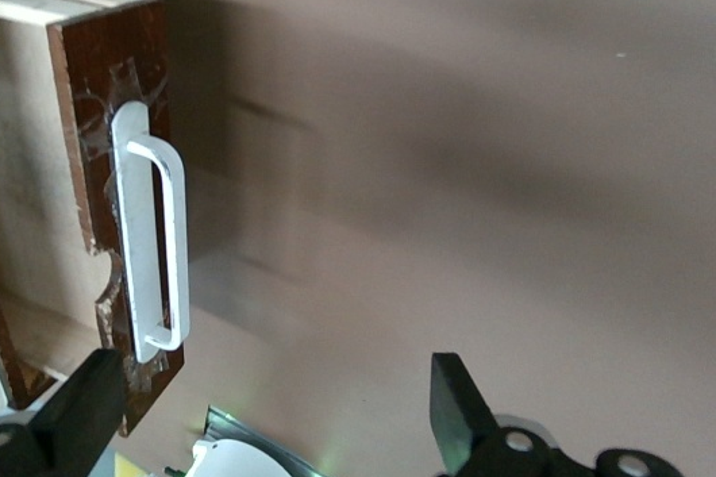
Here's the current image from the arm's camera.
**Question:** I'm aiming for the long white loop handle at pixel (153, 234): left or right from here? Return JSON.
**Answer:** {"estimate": "left"}

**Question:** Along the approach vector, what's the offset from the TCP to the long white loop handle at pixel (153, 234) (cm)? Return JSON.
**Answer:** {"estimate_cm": 20.3}

